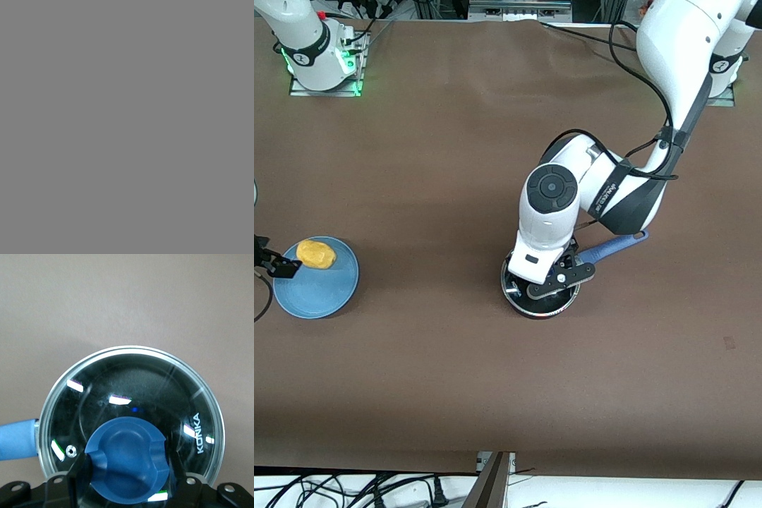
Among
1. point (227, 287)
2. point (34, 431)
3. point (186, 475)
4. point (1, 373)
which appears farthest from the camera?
point (1, 373)

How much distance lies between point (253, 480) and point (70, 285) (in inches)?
14.68

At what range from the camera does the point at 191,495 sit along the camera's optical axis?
9.7cm

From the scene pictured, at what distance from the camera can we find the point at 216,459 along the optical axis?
0.185 m

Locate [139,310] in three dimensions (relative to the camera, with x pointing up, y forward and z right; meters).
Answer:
(0.094, 0.274, 0.017)

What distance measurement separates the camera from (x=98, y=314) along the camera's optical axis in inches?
10.93

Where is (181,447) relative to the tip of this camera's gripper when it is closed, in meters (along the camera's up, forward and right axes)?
(0.001, 0.027, 0.050)

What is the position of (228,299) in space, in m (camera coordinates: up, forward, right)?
(0.110, 0.265, 0.136)

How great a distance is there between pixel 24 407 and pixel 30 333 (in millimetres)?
101

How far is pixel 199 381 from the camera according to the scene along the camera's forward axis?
188mm

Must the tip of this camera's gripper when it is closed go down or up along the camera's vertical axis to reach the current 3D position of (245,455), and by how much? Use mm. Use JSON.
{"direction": "down", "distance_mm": 43}

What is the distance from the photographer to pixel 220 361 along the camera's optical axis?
271 millimetres

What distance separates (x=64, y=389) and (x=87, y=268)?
0.175 metres

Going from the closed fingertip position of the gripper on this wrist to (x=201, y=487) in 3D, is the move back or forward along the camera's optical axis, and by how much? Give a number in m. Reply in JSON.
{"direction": "back", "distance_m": 0.057}

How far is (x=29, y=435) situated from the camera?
0.214 meters

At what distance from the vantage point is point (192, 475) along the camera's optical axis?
11.6 centimetres

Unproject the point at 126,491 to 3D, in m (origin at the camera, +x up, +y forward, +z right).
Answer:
(-0.080, 0.147, 0.000)

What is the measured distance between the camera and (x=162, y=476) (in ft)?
0.478

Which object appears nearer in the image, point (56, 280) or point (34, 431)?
point (34, 431)

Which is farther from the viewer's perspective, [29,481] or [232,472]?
[29,481]

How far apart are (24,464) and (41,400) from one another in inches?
3.80

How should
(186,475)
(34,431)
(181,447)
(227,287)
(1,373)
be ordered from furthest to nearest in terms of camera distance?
(1,373) > (227,287) > (34,431) > (181,447) > (186,475)

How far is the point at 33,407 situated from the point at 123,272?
0.219m

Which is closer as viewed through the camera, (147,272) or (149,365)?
(149,365)

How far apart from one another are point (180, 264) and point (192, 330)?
0.087 meters

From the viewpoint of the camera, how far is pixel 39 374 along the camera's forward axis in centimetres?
28.9

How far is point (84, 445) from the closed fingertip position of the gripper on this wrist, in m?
0.054
